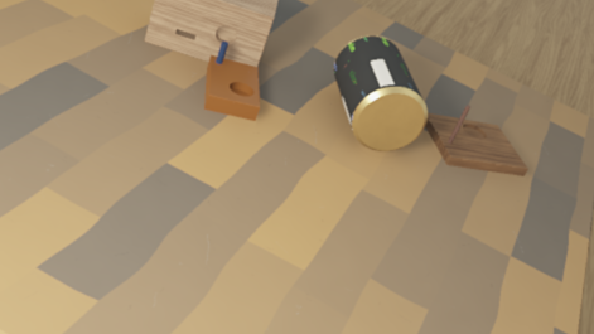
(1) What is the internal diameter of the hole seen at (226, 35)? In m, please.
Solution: 0.021 metres.
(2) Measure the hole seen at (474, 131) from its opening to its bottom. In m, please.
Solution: 0.004 metres.
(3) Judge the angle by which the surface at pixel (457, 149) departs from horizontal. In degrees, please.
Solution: 1°.
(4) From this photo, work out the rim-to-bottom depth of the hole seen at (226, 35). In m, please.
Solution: 0.009 metres.
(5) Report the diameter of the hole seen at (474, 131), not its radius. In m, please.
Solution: 0.028 metres.
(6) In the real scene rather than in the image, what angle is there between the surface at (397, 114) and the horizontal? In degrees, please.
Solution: 90°.
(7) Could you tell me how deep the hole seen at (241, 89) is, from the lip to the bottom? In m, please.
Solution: 0.008 metres.
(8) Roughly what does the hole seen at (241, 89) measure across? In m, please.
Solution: 0.024 metres.
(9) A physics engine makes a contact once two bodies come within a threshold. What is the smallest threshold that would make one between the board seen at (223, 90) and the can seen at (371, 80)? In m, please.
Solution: 0.082 metres.
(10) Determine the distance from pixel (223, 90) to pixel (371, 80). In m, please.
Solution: 0.140 metres.
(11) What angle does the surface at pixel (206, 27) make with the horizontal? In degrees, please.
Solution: 90°.
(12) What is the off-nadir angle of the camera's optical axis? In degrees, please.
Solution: 57°.
